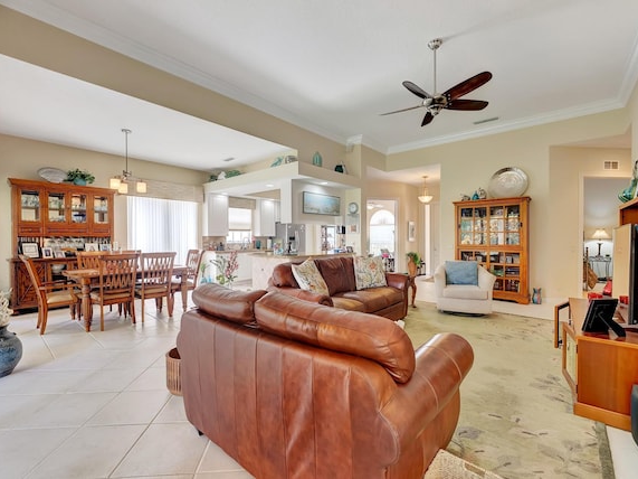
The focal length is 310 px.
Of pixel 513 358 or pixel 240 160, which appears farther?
pixel 240 160

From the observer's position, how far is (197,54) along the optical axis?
11.8 ft

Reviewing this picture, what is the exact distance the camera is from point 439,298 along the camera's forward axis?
4765 millimetres

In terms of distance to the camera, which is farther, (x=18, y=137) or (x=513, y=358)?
(x=18, y=137)

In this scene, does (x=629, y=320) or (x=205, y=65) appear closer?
(x=629, y=320)

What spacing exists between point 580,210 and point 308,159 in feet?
16.5

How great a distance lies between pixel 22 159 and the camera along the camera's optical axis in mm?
4972

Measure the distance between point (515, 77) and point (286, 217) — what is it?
4.07 metres

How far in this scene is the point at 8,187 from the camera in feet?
15.8

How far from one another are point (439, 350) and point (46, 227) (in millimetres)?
6224

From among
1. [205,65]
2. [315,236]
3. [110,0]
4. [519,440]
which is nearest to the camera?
[519,440]

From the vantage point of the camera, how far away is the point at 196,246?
737 cm

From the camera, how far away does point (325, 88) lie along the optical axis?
14.6 ft

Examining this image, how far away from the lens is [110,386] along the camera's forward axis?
8.11ft

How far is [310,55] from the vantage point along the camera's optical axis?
3.64 m

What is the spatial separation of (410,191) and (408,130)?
3.55 metres

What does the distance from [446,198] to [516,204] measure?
4.52ft

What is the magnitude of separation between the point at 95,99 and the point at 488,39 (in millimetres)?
4489

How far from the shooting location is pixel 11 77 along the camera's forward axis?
313 cm

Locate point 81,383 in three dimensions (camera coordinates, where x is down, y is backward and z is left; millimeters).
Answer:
(1171, -2524, 1941)

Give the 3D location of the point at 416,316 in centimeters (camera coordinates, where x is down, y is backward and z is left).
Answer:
(115, -466, -146)

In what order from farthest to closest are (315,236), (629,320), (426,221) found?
(426,221) → (315,236) → (629,320)

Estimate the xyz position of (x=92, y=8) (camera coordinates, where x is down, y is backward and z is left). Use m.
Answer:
(-2.14, -2.87, 2.11)
